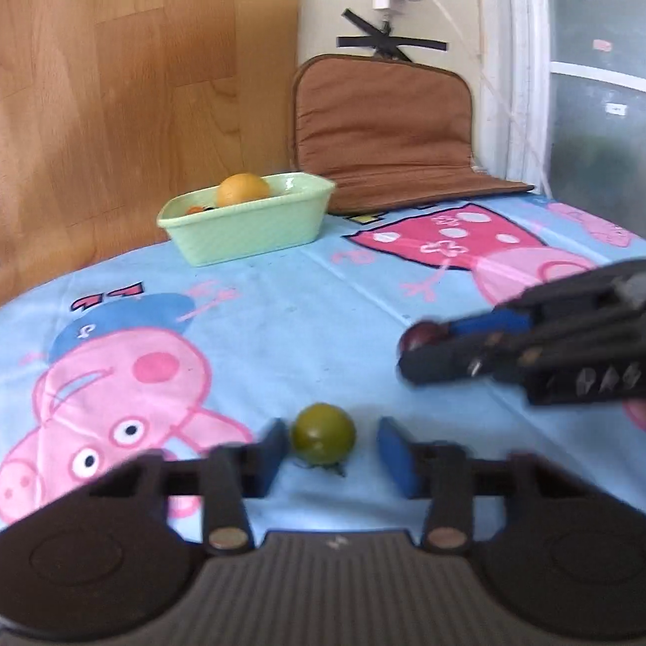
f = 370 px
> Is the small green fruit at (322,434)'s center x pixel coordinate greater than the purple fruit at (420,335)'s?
No
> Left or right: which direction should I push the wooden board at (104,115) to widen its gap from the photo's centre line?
Left
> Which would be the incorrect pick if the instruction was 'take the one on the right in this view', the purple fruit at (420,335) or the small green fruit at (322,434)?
The small green fruit
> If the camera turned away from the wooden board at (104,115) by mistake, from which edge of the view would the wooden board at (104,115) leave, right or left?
Left
